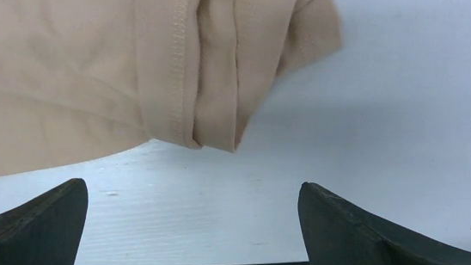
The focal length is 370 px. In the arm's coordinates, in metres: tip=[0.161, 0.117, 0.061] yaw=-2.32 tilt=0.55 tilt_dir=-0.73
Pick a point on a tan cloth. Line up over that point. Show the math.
Tan cloth: pixel (39, 50)
Spot straight below the gripper: (194, 141)
Gap right in the image ≈ -0.081 m
Gap up in the image ≈ 0.049 m
Image right, in the arm's axes = (cos(yaw), sin(yaw)) = (cos(-2.32), sin(-2.32)) = (-0.681, -0.732)
Image up, in the arm's axes = (-sin(yaw), cos(yaw)) = (0.732, -0.681)
Move = gap right × image right + gap up × image up = -0.081 × (-0.681, -0.732) + 0.049 × (0.732, -0.681) = (0.091, 0.026) m
New position = tip + move = (0.161, 0.117) + (0.091, 0.026) = (0.252, 0.143) m
Length of the move = √(0.091² + 0.026²) = 0.095 m
Lined up before the move (within 0.02 m)? 0.095 ≥ 0.02, so no
